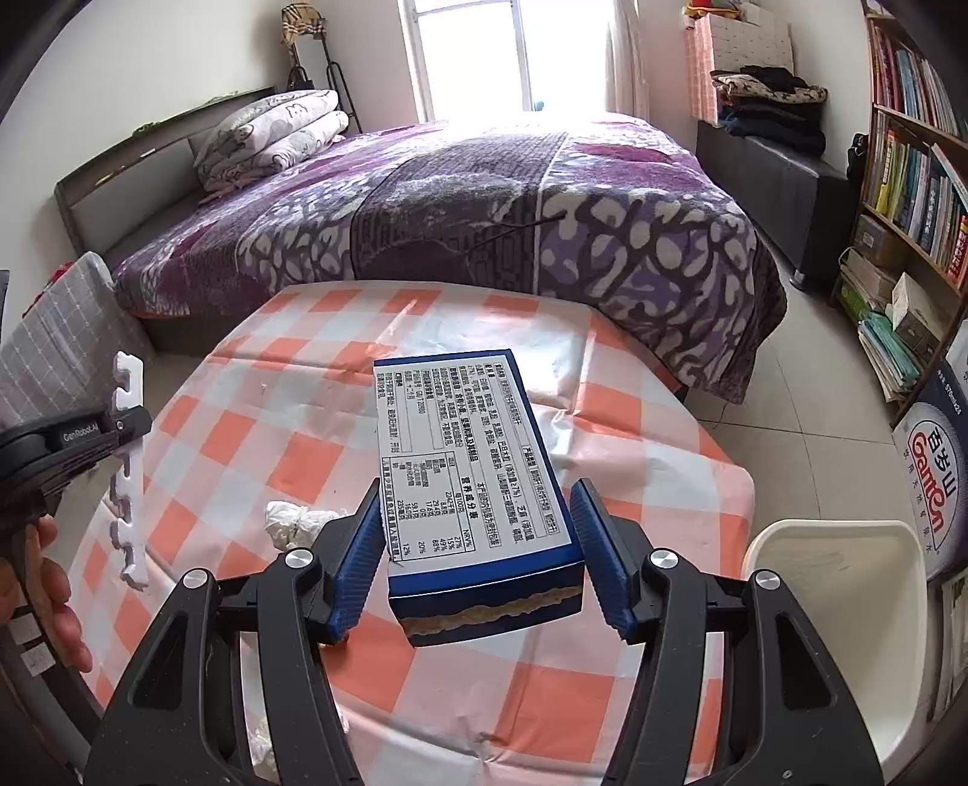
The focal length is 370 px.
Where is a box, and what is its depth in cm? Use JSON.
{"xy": [482, 544], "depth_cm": 10.0}
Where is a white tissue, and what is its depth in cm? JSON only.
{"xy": [290, 525], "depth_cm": 20.2}
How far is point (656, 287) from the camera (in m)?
0.371
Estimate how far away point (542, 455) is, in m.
0.118
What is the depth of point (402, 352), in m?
0.334
